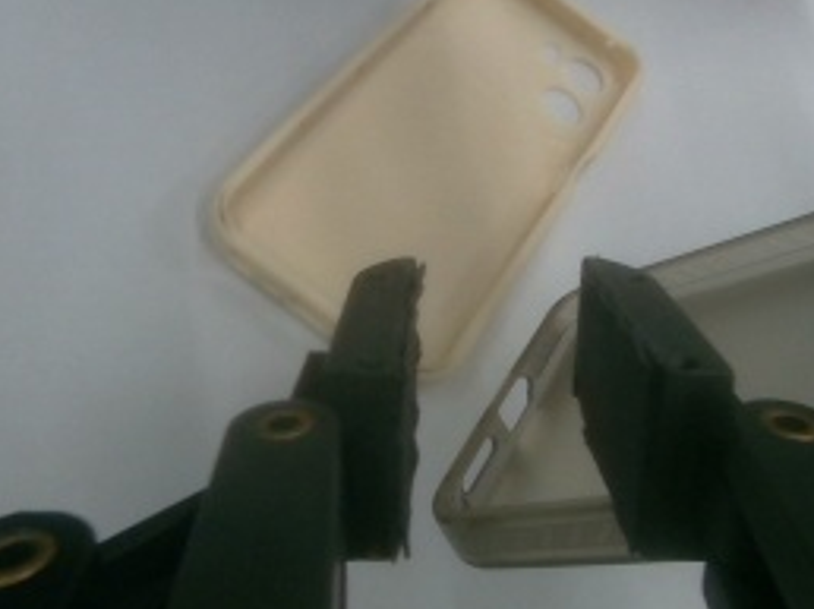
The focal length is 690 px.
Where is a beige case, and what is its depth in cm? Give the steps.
Position in the image: (433, 187)
Endpoints: (330, 83), (533, 232)
Size in pixels = sqrt((533 - 330)^2 + (232 - 83)^2) = 252 px
Real size ≈ 8.1 cm
Depth = focal length * real size / size in pixels = 690 * 8.1 / 252 = 22.2 cm
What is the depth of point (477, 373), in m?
0.196
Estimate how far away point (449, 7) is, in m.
0.253
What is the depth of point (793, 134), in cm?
29.4
